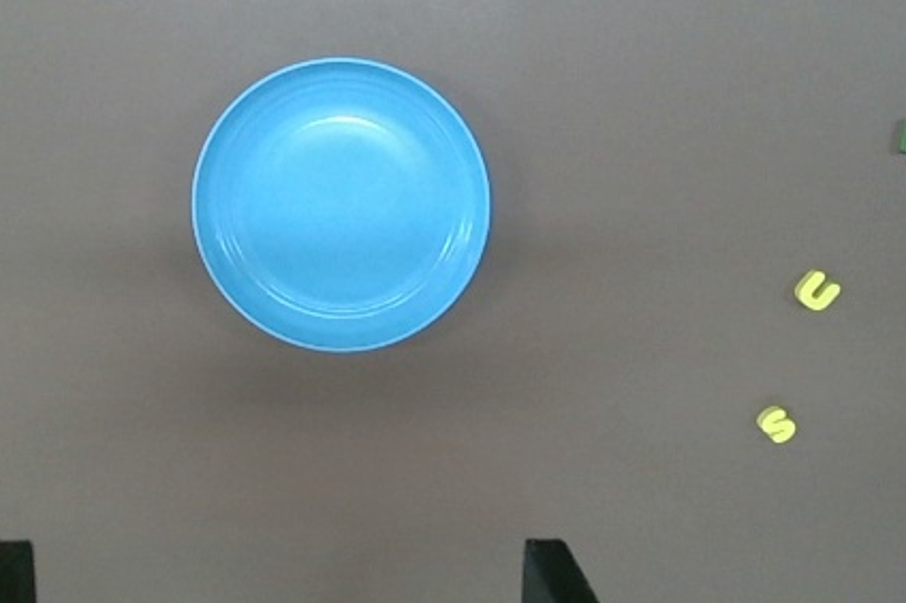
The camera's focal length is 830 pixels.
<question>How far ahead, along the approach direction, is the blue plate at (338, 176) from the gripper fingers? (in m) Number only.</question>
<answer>0.408</answer>
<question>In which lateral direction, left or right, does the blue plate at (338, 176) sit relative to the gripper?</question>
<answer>right</answer>
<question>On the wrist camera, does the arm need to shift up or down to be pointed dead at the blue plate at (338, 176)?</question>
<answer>up</answer>
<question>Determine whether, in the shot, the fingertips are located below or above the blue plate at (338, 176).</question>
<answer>below</answer>
